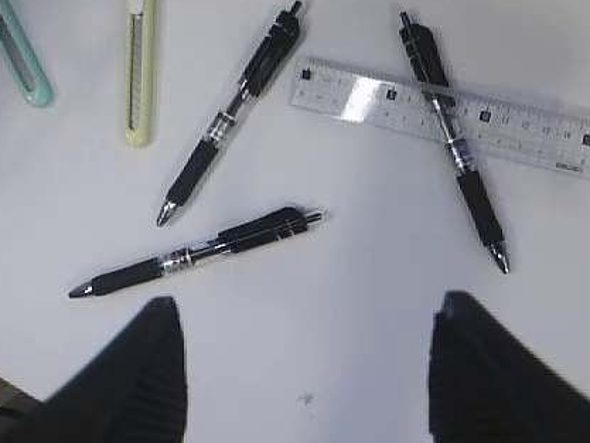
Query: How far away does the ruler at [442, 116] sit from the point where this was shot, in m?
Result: 0.359 m from the camera.
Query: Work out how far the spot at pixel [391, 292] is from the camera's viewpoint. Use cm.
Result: It's about 36.9 cm away.
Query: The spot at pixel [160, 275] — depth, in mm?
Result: It's roughly 387 mm from the lens.
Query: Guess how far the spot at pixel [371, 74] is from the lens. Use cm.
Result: Its depth is about 37.5 cm.
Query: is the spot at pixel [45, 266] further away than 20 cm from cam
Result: yes
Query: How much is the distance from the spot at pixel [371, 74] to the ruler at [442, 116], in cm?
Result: About 4.7 cm, straight-line.
